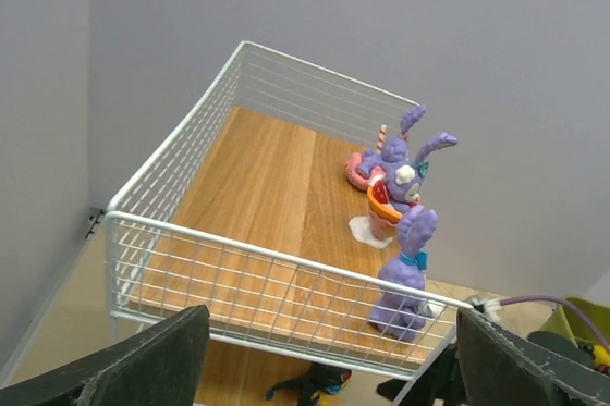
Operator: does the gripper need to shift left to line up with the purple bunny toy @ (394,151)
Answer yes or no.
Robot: no
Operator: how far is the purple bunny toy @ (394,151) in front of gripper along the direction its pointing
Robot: 0.252 m
